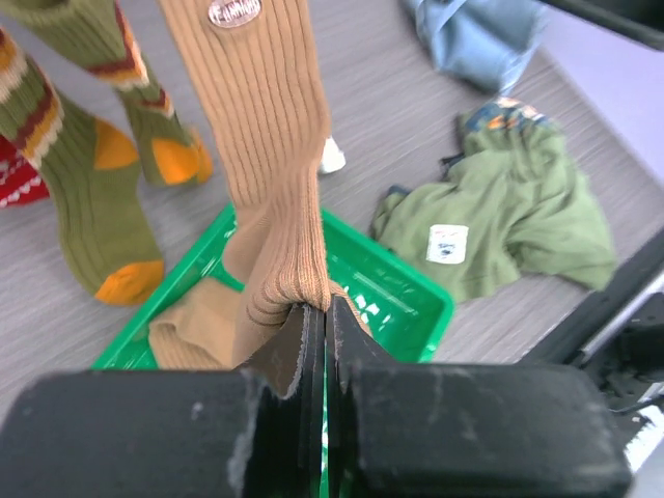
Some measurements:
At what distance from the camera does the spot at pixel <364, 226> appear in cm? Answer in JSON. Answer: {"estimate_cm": 48.9}
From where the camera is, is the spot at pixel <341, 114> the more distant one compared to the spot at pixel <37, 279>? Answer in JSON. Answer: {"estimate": true}
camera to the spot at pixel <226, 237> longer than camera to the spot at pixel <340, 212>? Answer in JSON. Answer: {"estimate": false}
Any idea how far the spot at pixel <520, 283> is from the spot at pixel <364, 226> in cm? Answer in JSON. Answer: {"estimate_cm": 21.0}
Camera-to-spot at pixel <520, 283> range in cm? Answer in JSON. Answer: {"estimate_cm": 50.8}
